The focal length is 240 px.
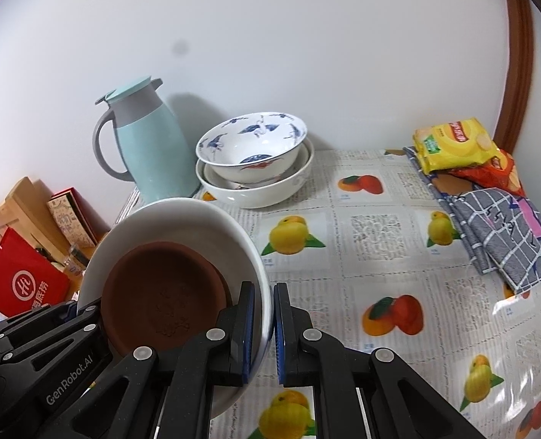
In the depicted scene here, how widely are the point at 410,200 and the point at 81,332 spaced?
1.438 ft

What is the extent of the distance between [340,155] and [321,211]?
0.173m

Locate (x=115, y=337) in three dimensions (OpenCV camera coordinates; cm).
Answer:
(-7.9, 6.0, 9.0)

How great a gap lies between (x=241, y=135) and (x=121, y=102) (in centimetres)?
23.2

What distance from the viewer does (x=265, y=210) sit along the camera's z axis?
0.378m

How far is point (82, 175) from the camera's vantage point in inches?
20.24

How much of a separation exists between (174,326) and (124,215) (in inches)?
16.10

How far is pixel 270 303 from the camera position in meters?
0.092

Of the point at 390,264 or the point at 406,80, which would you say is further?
the point at 406,80

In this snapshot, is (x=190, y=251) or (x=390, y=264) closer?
(x=190, y=251)

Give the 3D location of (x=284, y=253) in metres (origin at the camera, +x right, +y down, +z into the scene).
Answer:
(0.020, 0.046, 0.317)

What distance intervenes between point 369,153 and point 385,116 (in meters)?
0.092

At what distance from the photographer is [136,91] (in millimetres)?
276

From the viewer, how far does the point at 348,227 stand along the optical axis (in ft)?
1.080

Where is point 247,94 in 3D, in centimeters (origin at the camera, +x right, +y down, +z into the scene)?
(-4.3, -24.1, 40.7)

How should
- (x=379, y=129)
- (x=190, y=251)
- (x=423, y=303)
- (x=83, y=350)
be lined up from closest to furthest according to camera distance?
1. (x=83, y=350)
2. (x=190, y=251)
3. (x=423, y=303)
4. (x=379, y=129)

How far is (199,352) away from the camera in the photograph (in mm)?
65

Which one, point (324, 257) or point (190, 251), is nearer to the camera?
point (190, 251)

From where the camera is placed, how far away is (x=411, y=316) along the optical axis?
23.0cm

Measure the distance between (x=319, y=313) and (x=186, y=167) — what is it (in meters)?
0.330

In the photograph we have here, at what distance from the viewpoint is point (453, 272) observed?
0.254 m

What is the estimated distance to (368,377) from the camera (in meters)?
0.060

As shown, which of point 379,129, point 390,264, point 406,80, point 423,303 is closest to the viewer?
point 423,303
